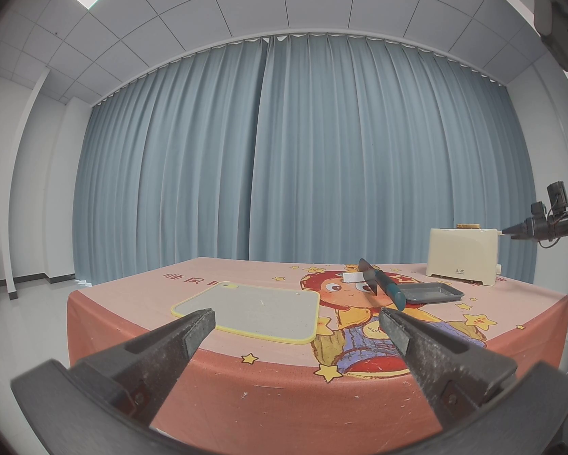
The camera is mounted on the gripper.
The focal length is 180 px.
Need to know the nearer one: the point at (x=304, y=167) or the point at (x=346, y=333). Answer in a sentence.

The point at (x=346, y=333) is nearer the lens.

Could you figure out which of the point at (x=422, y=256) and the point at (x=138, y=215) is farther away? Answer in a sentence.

That's the point at (x=138, y=215).

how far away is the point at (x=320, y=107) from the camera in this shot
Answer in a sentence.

That's 1.21 metres.

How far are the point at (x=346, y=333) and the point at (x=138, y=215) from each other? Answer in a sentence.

They're about 1.97 metres apart.

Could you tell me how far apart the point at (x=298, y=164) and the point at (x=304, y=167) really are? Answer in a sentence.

It's about 0.05 metres.

